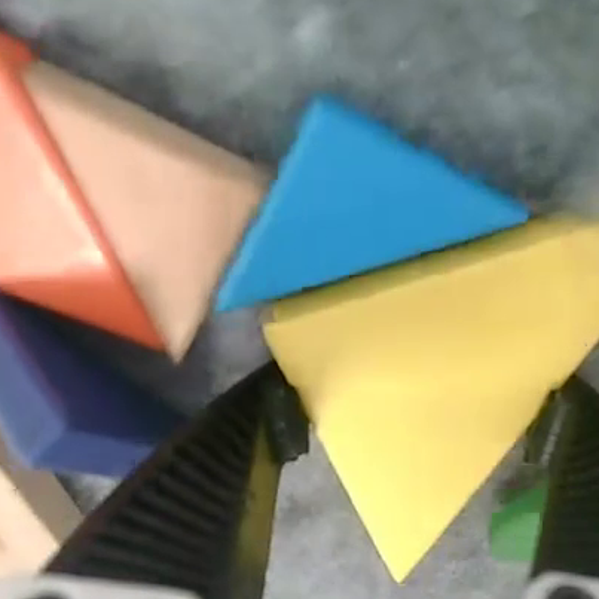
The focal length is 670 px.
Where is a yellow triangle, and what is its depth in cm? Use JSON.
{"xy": [424, 363], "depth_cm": 10.8}
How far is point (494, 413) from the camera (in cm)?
11.4
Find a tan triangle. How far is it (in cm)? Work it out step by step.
Pixel: (173, 199)
Edges: (95, 216), (222, 148)
Span in pixels = sqrt((222 - 95)^2 + (216 - 148)^2) = 144 px
Physical span: about 2.0 cm
Depth = focal length * physical span / span in pixels = 670 * 2.0 / 144 = 9.3 cm
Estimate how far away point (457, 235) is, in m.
0.099
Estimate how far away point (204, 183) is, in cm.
9.2
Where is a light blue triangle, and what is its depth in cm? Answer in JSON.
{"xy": [358, 201], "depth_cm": 9.4}
